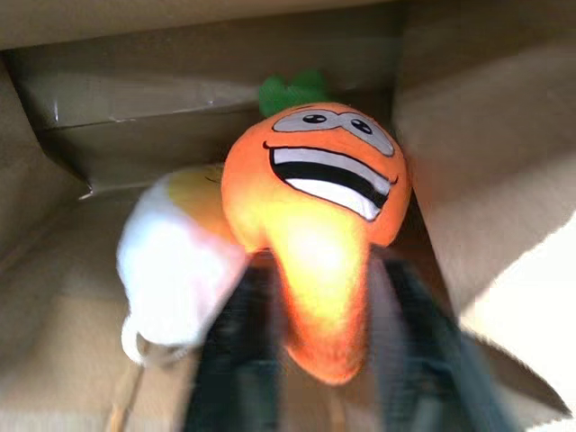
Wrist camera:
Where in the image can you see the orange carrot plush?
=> (316, 198)
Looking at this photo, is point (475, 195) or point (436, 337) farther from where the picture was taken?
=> Point (475, 195)
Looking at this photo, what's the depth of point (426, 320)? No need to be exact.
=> 7 centimetres
